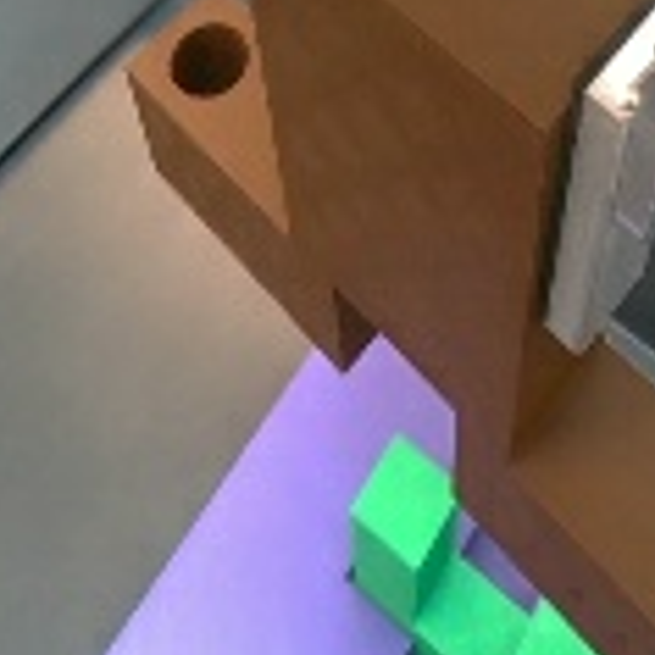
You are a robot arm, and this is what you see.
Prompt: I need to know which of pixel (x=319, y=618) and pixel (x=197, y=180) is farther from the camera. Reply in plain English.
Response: Comparing how far pixel (x=319, y=618) and pixel (x=197, y=180) are from the camera, the farther is pixel (x=319, y=618).

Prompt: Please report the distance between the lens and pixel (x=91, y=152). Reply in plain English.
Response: The range from the camera to pixel (x=91, y=152) is 53.1 centimetres.

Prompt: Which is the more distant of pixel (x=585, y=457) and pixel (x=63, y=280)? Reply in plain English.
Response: Of pixel (x=585, y=457) and pixel (x=63, y=280), the one farther from the camera is pixel (x=63, y=280).

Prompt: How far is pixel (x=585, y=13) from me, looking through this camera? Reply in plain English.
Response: The camera depth at pixel (x=585, y=13) is 11.1 centimetres.

